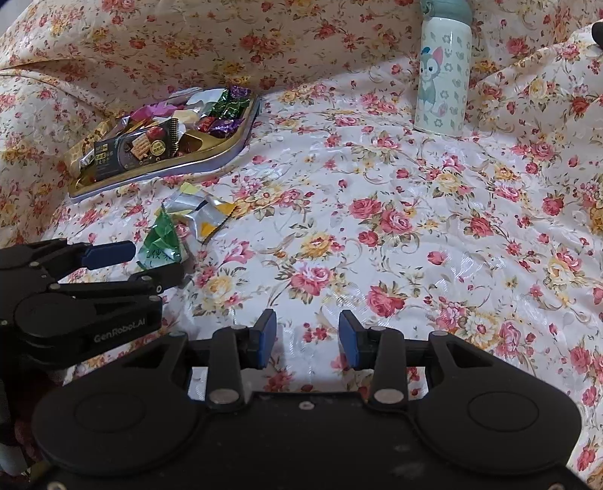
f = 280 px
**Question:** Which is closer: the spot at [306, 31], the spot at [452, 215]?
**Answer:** The spot at [452, 215]

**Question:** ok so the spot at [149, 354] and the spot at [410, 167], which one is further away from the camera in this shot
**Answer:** The spot at [410, 167]

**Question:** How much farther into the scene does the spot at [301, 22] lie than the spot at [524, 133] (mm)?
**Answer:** 38 mm

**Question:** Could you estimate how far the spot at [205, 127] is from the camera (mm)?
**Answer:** 301 mm

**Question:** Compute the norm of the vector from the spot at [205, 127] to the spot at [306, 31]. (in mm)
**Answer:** 189 mm

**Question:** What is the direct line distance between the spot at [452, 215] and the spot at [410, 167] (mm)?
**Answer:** 70 mm

